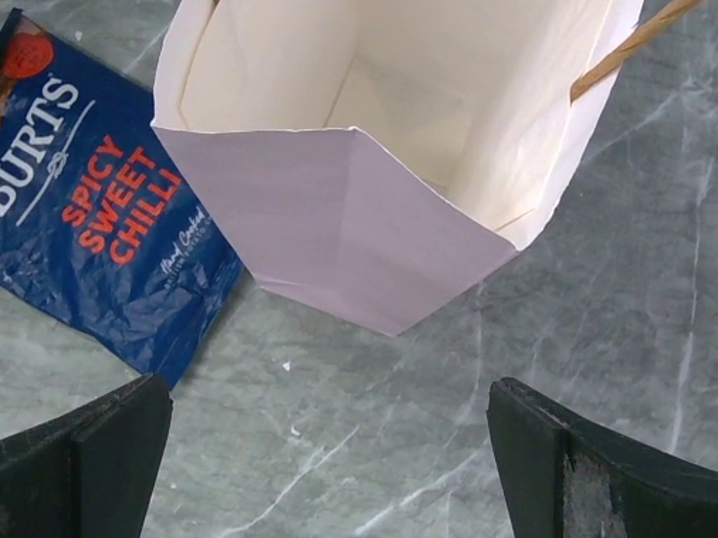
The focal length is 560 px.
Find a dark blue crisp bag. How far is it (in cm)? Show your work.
Position in the image: (41, 179)
Edges: (20, 295), (146, 90)
Size in the image = sqrt((146 - 20)^2 + (295 - 90)^2) = 241 px
Actual size: about 13.1 cm
Distance = focal length * actual size / size in the image = 560 * 13.1 / 241 = 30.4 cm
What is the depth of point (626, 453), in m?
0.091
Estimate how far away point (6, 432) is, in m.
0.294
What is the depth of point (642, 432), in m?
0.321
